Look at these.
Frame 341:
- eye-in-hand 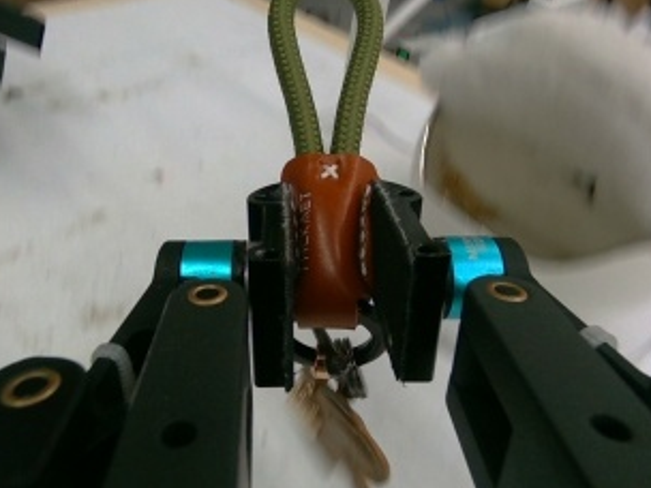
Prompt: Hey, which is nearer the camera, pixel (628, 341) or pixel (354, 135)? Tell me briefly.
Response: Closer: pixel (354, 135)

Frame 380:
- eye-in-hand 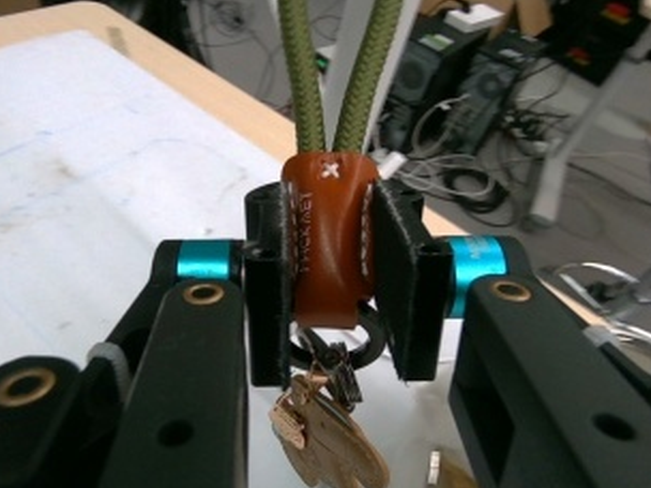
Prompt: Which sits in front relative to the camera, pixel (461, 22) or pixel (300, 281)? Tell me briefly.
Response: I'd say pixel (300, 281).

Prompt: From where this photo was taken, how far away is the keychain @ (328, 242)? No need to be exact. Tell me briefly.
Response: Estimated at 4in.

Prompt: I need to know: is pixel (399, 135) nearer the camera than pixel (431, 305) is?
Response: no

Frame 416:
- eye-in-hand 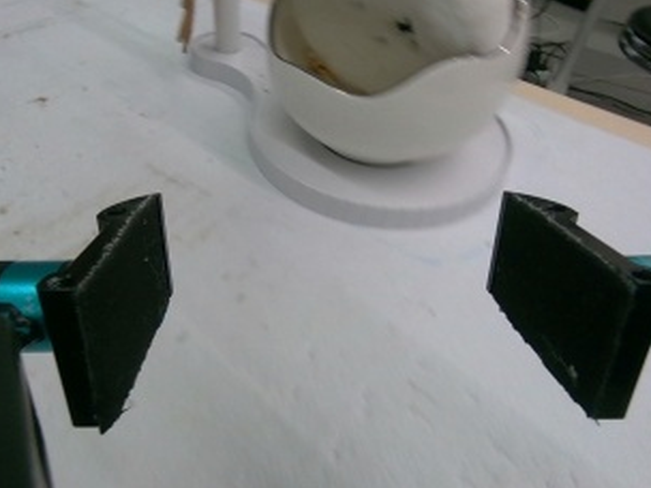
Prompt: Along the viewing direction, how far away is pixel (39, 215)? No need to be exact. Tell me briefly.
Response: About 9in from the camera.

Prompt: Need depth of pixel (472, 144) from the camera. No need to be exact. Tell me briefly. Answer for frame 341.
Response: That's 9in.

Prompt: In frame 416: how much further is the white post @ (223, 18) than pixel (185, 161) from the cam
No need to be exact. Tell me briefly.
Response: My estimate is 2in.

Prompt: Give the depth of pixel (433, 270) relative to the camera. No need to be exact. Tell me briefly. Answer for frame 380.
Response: Around 3in.

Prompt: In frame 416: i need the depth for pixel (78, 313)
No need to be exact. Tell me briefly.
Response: Depth: 3in.

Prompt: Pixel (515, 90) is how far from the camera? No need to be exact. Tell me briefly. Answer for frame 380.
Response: Close to 60in.

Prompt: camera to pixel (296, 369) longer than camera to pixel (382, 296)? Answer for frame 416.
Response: no

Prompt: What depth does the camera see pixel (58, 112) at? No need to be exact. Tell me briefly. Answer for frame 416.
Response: Approximately 12in.

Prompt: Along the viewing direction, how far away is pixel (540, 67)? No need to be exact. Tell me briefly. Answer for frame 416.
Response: Roughly 73in from the viewpoint.

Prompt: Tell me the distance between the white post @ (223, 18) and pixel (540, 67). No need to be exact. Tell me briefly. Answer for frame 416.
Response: Approximately 73in.

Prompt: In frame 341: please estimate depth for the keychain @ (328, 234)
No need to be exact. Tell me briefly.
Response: The keychain @ (328, 234) sits about 4in away.

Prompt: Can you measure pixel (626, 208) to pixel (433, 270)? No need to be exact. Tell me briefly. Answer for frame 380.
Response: The distance is about 76in.

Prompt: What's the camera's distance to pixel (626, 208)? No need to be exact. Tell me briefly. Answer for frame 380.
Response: 67in, roughly.

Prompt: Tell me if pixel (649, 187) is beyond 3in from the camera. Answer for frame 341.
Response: yes

